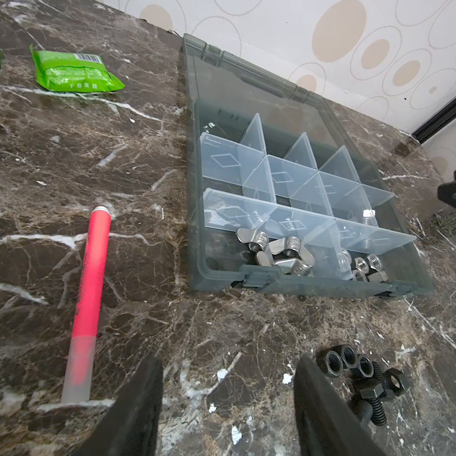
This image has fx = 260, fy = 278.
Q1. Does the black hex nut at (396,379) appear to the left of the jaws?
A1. No

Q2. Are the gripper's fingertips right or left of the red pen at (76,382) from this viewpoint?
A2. Right

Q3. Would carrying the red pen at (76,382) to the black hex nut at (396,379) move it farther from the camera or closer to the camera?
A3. Farther

